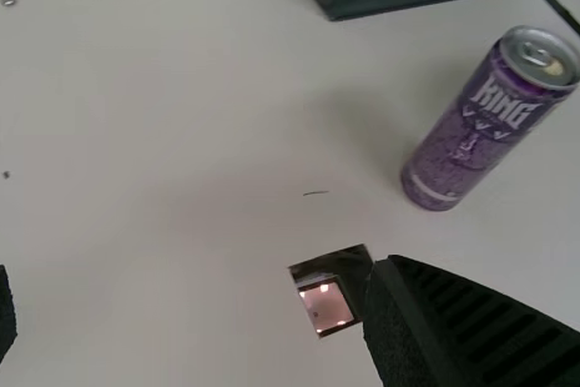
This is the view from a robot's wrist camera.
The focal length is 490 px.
What distance is the can at (492, 121) from the camera at? Reply in plain English. 32.3 centimetres, roughly.
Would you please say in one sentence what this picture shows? A purple drink can and a small dark, shiny square object are on a pale surface, with black gripper fingers at the edges of the view.
Compute the real length of the can at (492, 121). Reply in plain English. I make the can at (492, 121) about 15.6 centimetres.
Edge to edge, how wide is the can at (492, 121)? Reply in plain English. Roughly 5.4 centimetres.
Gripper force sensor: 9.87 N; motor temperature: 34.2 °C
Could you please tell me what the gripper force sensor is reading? 9.87 N
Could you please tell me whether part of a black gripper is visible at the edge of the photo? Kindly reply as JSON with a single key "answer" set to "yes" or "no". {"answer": "yes"}
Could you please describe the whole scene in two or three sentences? The camera looks down at a pale, mostly bare surface with a purple can standing on the right. A small dark, shiny square with a pinkish reflective area sits near the tip of a ribbed black gripper finger. Part of a dark object shows at the top edge, and another bit of black gripper is visible at the left.
